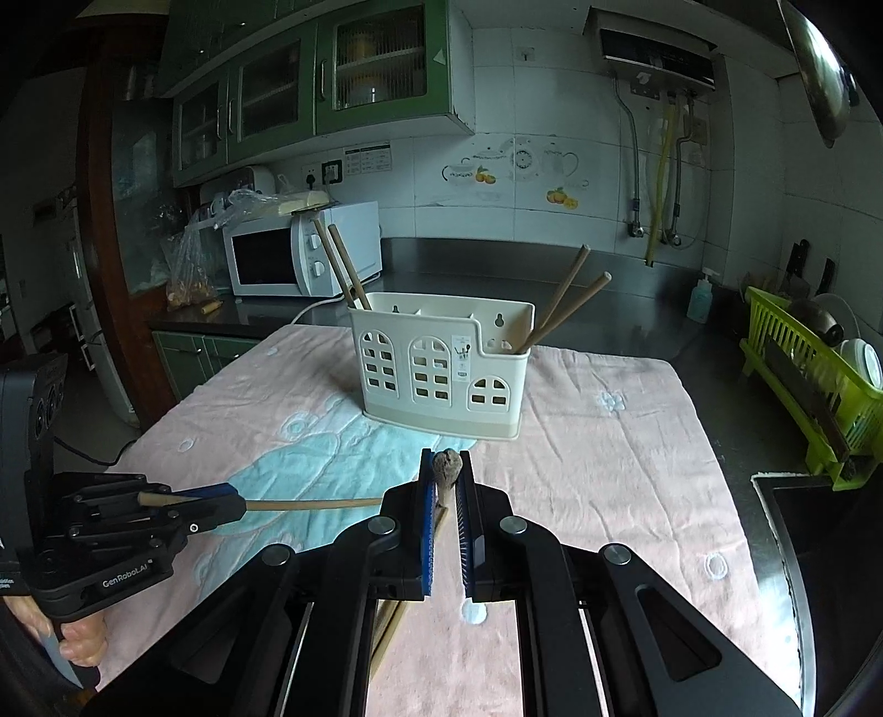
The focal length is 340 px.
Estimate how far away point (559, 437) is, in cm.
38.0
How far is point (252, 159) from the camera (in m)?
0.799
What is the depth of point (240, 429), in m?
0.395
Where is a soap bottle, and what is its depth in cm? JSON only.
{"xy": [700, 299], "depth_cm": 74.7}
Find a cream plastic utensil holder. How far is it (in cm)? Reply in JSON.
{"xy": [440, 367], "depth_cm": 35.1}
